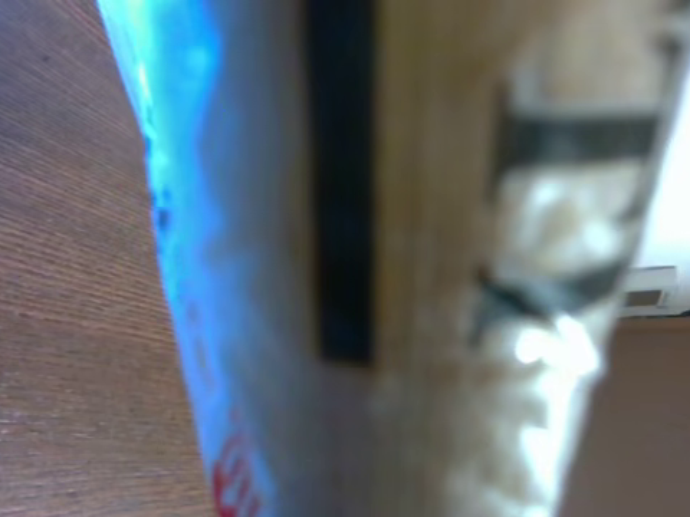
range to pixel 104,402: 20.0 cm.
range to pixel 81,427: 19.1 cm.
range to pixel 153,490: 21.5 cm.
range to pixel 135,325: 21.7 cm.
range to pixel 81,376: 19.3 cm.
